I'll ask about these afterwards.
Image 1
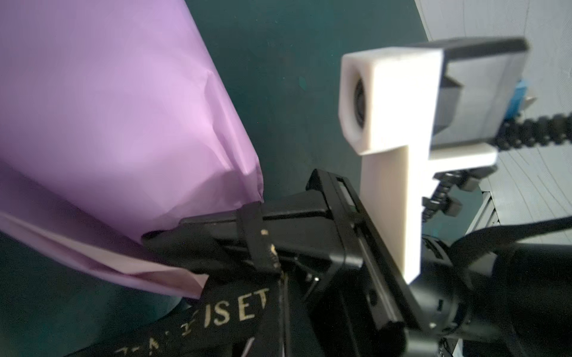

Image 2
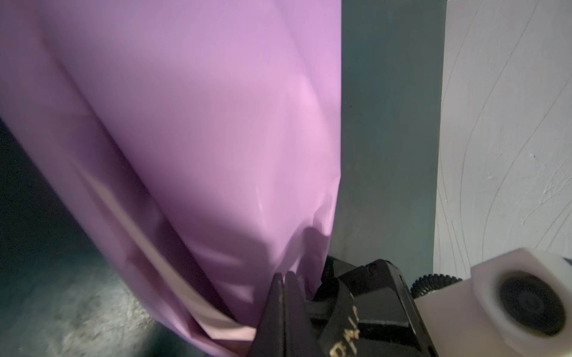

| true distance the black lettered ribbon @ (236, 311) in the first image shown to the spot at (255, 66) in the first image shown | 20 cm |
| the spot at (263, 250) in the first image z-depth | 9 cm |
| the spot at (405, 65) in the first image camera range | 6 cm |
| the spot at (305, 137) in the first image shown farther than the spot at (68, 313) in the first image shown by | 11 cm |
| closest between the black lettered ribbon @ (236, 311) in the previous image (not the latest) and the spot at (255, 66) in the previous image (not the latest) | the black lettered ribbon @ (236, 311) in the previous image (not the latest) |
